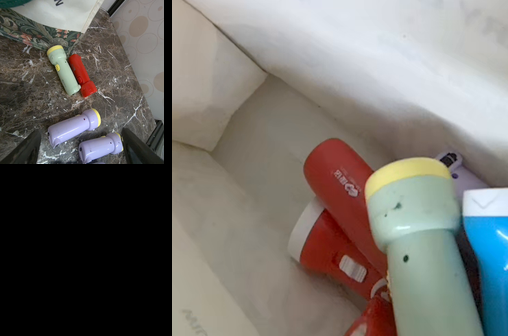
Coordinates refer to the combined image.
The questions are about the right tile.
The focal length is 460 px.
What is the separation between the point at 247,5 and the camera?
25.7 cm

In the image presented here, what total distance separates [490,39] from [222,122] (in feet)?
0.716

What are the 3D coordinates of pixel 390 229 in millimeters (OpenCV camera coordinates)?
(23, 24, 209)

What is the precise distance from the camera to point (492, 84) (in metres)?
0.178

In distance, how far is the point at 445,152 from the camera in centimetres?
26.5

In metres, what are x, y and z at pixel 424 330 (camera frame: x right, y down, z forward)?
(0.035, 0.060, 0.195)

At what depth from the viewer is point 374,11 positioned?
193 mm

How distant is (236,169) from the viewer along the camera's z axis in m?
0.357

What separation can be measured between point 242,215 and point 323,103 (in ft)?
0.308

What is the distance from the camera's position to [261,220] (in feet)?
1.115

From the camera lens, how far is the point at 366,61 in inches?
9.58

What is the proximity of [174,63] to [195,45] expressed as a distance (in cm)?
2.3

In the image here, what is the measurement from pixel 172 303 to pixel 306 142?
148mm

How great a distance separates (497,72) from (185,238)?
7.94 inches

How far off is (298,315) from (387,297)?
0.076m

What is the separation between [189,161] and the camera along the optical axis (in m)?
0.334

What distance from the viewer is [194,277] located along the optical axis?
26.5cm

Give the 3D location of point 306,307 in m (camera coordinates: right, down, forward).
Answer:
(-0.020, 0.079, 0.301)
